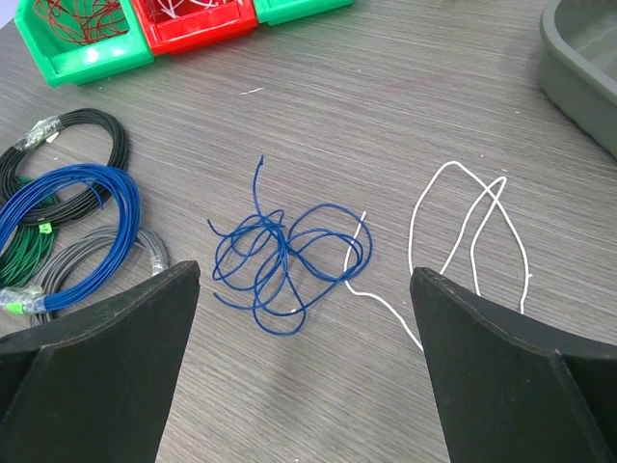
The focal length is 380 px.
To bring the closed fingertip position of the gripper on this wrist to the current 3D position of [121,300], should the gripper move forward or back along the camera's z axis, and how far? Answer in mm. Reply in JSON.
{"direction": "back", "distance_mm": 48}

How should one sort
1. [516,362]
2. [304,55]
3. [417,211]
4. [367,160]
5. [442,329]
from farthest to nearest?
1. [304,55]
2. [367,160]
3. [417,211]
4. [442,329]
5. [516,362]

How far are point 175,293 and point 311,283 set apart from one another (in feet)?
0.566

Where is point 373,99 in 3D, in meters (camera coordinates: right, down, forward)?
(0.061, -0.126, 0.362)

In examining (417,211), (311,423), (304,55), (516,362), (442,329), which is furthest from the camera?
(304,55)

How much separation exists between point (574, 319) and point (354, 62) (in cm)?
30.2

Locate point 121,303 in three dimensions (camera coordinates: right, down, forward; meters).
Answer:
(-0.049, 0.019, 0.098)

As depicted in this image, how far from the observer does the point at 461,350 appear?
100 millimetres

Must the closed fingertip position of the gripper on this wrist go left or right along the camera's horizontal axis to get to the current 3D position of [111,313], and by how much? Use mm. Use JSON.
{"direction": "left", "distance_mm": 46}

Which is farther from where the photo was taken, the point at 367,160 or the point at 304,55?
the point at 304,55

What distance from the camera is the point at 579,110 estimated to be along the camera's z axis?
0.293 metres

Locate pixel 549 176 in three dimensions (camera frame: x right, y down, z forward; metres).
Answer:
(0.191, -0.044, 0.298)

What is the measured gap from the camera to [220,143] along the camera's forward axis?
36.9cm

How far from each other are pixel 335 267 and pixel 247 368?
9.9 centimetres

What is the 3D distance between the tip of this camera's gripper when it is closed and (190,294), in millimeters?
43

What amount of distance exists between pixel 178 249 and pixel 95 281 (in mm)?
67

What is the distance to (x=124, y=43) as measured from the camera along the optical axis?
0.398 metres

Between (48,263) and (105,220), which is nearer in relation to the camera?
(48,263)

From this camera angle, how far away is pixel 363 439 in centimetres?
23.9

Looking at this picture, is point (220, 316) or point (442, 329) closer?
point (442, 329)

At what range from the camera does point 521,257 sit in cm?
27.3

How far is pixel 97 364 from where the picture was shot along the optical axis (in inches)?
3.15

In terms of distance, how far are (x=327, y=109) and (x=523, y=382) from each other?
12.98 inches

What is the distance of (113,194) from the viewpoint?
335 mm

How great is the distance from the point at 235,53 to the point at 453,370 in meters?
0.418

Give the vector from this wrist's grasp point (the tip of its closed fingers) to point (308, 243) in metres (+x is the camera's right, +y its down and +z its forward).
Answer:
(0.002, -0.008, 0.146)

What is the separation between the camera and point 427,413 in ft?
0.785
